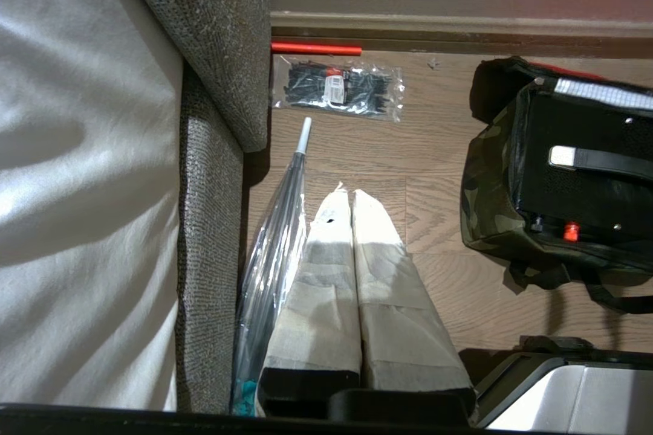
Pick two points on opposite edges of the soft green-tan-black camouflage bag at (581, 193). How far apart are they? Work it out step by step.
True size ~ 28.7 cm
Edge pixels: (560, 285), (608, 81)
Apparent size = sqrt((608 - 560)**2 + (285 - 81)**2) = 210 px
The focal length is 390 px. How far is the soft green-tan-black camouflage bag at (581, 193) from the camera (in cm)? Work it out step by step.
Distance = focal length * true size / apparent size = 390 * 28.7 / 210 = 53.3 cm
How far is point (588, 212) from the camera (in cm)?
51.5
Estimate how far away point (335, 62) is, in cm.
72.0
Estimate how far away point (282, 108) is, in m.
0.713
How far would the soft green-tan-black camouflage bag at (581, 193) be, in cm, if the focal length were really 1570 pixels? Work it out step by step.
Distance = focal length * true size / apparent size = 1570 * 28.7 / 210 = 214.6 cm
